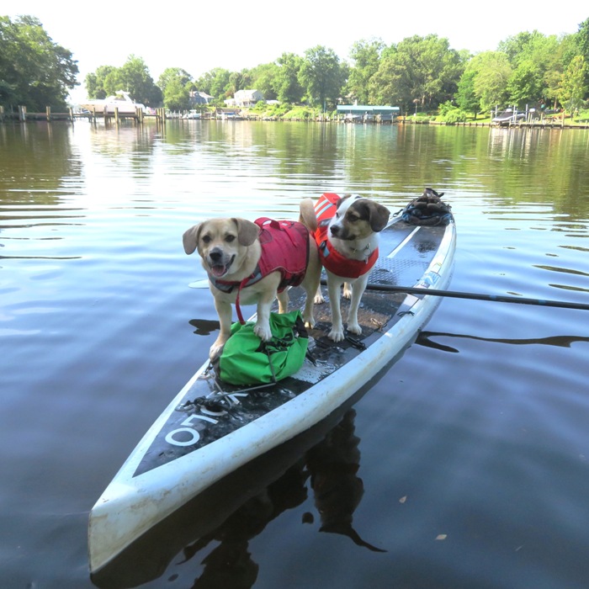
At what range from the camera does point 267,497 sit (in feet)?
11.9

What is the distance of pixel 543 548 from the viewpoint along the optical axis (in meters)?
3.18

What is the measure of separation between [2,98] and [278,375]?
68.3 m

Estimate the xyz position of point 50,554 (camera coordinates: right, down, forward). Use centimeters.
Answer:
(-148, 158, 303)

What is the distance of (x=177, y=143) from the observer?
37188 mm

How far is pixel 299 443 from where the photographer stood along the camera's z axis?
166 inches

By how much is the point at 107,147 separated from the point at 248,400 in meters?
31.5

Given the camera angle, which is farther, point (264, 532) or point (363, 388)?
point (363, 388)

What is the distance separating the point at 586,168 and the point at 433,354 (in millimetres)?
21484

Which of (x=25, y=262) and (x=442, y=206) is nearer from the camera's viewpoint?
(x=25, y=262)

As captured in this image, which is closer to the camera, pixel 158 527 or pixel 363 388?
pixel 158 527

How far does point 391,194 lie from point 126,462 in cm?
1335

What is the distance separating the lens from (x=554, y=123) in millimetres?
77312

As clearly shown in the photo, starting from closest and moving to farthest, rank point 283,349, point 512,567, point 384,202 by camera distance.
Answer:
point 512,567
point 283,349
point 384,202

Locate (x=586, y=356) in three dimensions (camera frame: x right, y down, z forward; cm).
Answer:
(332, 70, 567)

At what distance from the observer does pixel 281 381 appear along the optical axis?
4.46 metres

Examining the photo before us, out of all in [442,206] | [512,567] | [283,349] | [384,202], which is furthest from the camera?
[384,202]

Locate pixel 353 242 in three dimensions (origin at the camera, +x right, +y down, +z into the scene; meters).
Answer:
(0.57, -0.50, 4.79)

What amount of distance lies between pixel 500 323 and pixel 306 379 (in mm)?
3398

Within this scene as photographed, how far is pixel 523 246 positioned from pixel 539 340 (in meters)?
4.48

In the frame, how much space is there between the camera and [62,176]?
1770 cm

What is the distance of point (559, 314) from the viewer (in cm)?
686

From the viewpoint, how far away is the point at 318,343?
516 cm
